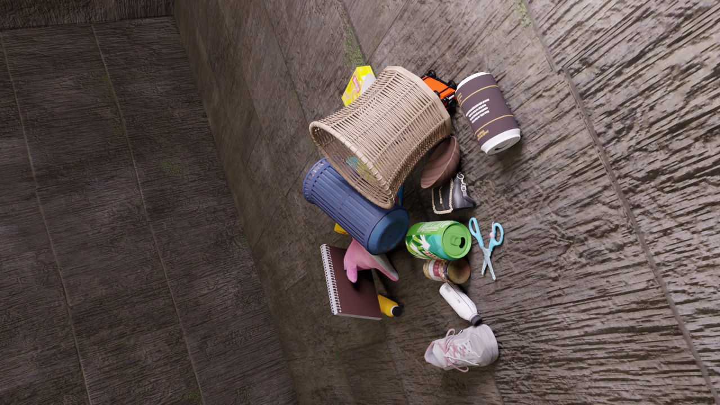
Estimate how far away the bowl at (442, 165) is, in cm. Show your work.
Endpoints: (455, 137), (422, 188)
Real size ≈ 12.2 cm
Apparent size = √((455 − 422)² + (188 − 137)²) = 61 px
Focal length ≈ 520 px
Depth = focal length × real size / apparent size = 520 × 12.2 / 61 = 104.0 cm
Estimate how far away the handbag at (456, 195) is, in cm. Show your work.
Endpoints: (431, 204), (467, 189)
Real size ≈ 8.0 cm
Apparent size = √((467 − 431)² + (204 − 189)²) = 39 px
Depth = focal length × real size / apparent size = 520 × 8.0 / 39 = 106.7 cm
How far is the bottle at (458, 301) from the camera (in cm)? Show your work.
Endpoints: (443, 283), (479, 324)
Real size ≈ 11.9 cm
Apparent size = √((479 − 443)² + (324 − 283)²) = 55 px
Depth = focal length × real size / apparent size = 520 × 11.9 / 55 = 112.5 cm
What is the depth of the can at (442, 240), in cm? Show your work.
Endpoints: (405, 240), (471, 240)
Real size ≈ 14.5 cm
Apparent size = 471 − 405 = 66 px
Depth = focal length × real size / apparent size = 520 × 14.5 / 66 = 114.2 cm
